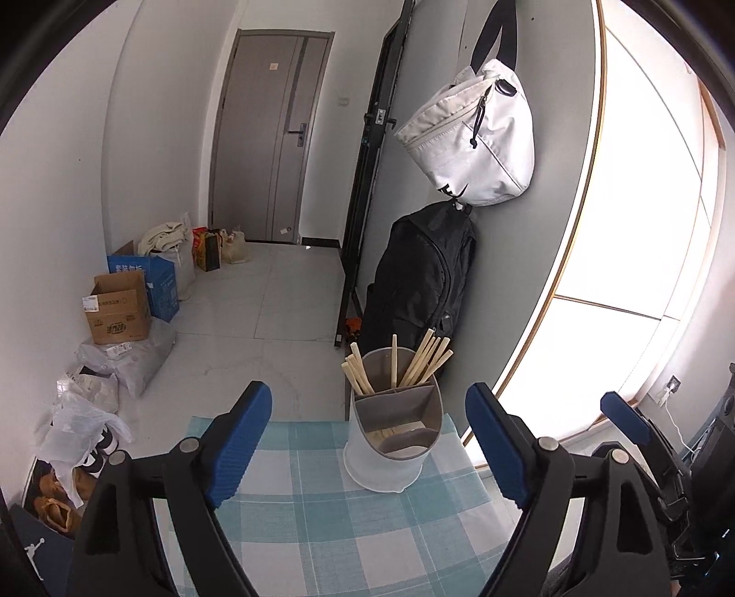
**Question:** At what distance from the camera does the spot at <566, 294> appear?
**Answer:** 40.2 centimetres from the camera.

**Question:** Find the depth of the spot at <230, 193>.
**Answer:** It's 212.3 centimetres away.

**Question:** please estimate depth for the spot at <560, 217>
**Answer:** About 33.3 centimetres.

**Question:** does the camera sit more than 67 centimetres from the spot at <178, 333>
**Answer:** Yes

